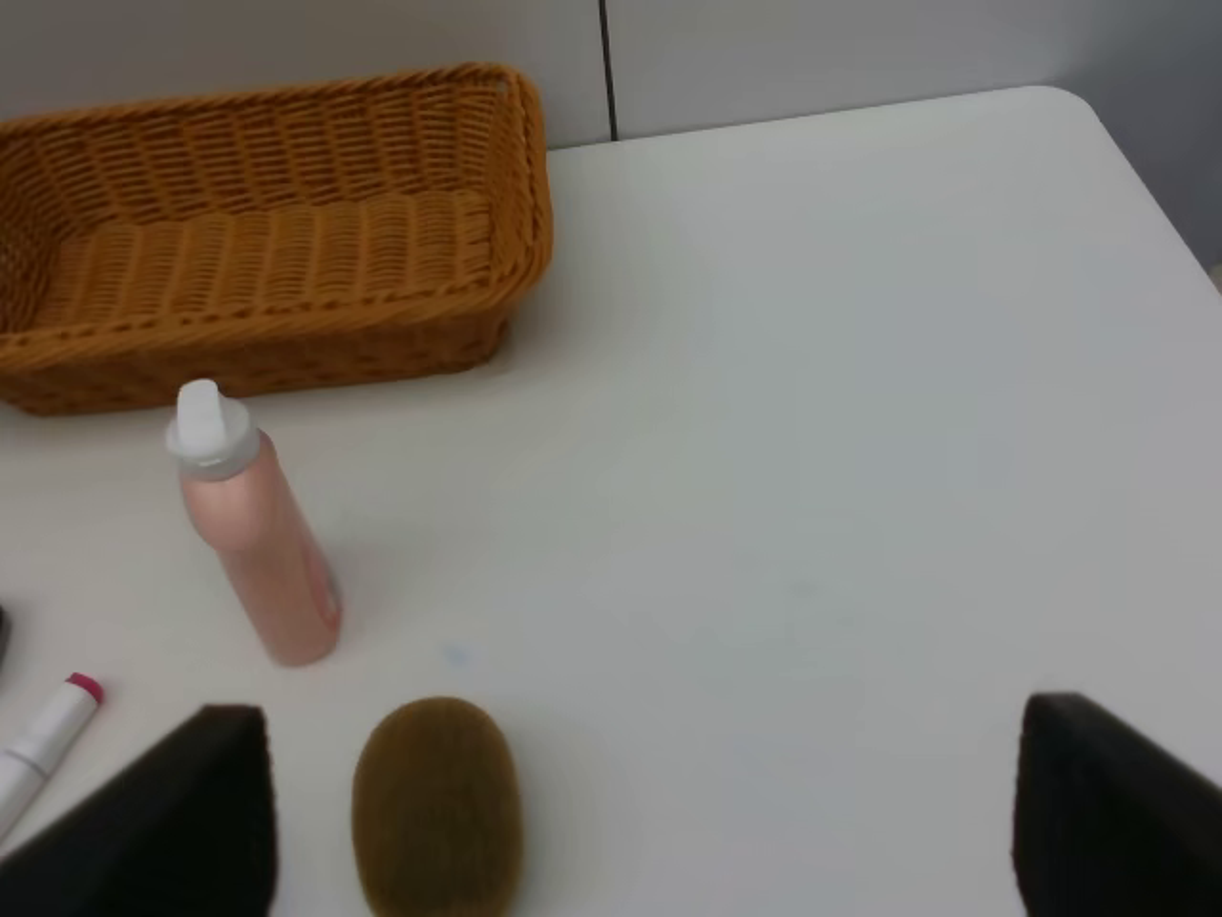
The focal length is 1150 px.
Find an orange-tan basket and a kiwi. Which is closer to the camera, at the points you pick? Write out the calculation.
Orange-tan basket: at (251, 346), depth ~ 49.3 cm
Kiwi: at (434, 803), depth ~ 36.6 cm
Comparison: 36.6 < 49.3
Answer: kiwi
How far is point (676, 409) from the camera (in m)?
0.516
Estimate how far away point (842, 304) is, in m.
0.553
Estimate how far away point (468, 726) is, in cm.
38.7
